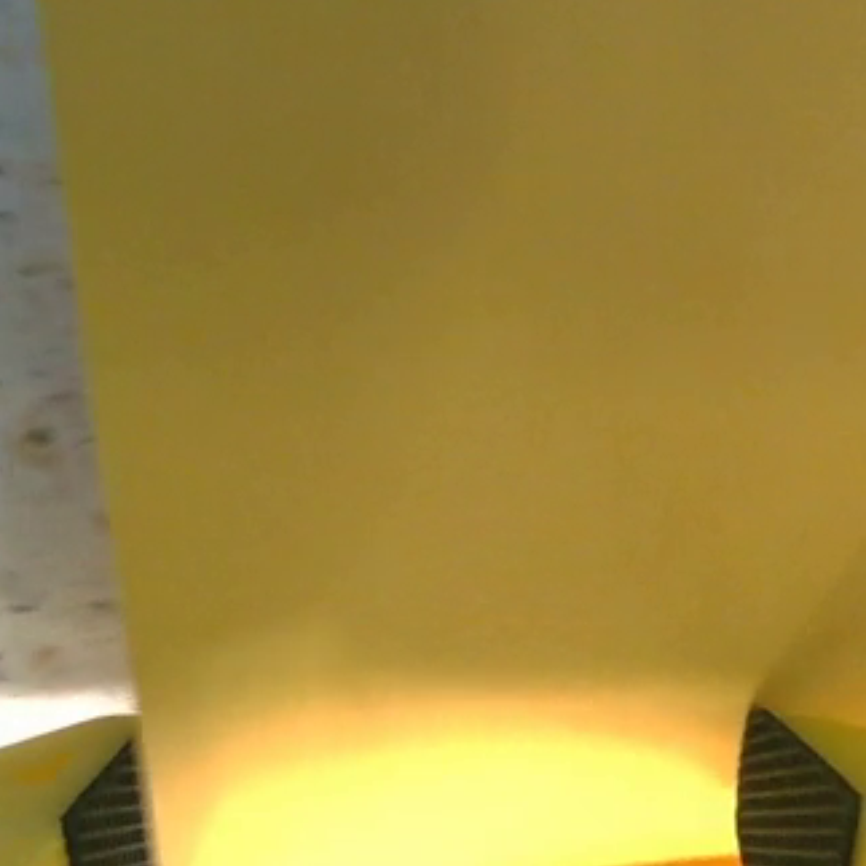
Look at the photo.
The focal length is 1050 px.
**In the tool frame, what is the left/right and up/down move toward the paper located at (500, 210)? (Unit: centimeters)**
0.3 centimeters to the right and 4.6 centimeters up

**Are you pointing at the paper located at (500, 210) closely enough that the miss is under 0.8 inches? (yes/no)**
no

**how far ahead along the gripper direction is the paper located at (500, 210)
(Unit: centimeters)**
1.5 centimeters

